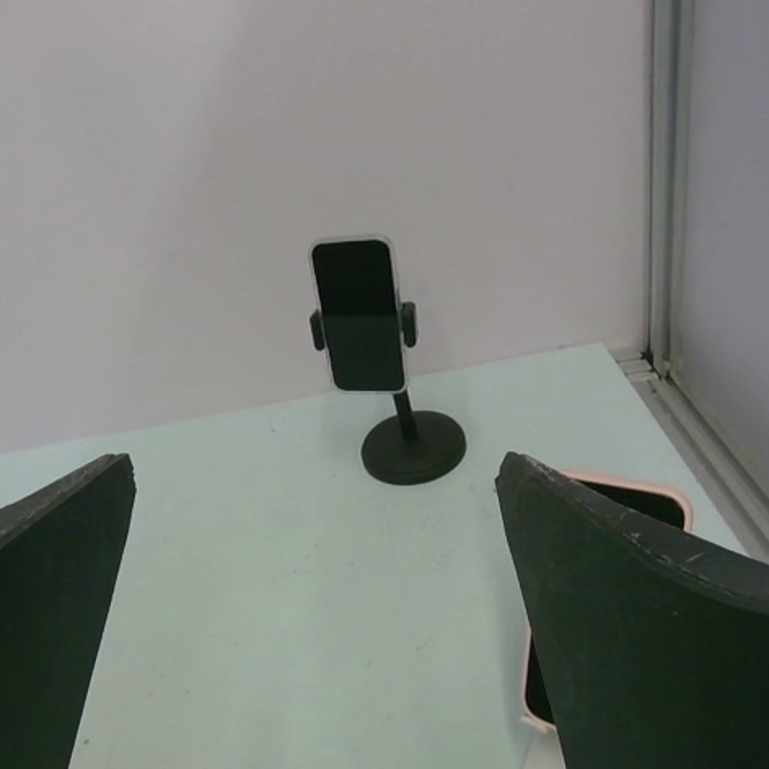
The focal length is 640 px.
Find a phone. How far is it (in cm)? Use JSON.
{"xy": [355, 284], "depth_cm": 54.4}
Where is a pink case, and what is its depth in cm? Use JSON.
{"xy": [672, 492], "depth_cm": 31.8}
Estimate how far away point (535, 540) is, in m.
0.126
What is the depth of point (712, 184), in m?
0.592
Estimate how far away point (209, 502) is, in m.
0.703
